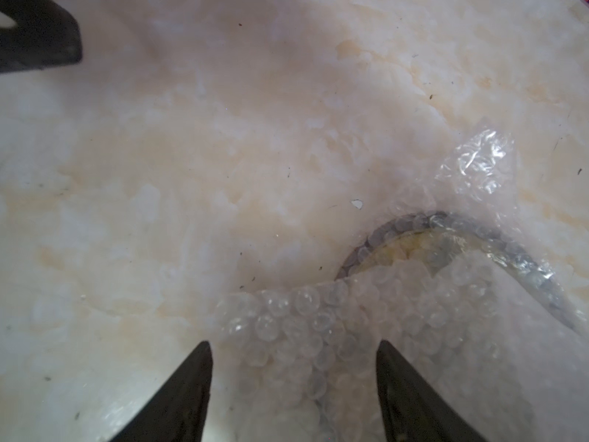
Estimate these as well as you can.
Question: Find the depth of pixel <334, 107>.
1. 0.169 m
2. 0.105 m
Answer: 1. 0.169 m

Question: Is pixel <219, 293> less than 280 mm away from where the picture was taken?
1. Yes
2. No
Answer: 1. Yes

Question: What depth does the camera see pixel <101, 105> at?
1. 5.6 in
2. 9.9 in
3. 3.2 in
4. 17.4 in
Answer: 1. 5.6 in

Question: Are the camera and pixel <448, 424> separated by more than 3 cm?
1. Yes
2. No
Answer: 1. Yes

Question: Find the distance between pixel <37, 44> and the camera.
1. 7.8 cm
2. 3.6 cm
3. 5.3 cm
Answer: 1. 7.8 cm

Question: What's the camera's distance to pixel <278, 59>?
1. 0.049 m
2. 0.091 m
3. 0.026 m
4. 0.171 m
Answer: 4. 0.171 m

